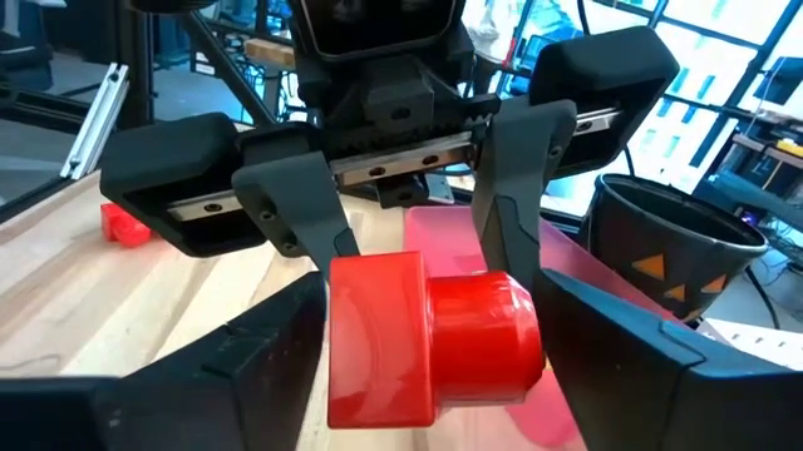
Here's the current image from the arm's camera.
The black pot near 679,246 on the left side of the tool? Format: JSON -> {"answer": false}
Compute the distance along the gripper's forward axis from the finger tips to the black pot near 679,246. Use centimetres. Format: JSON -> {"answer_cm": 25.7}
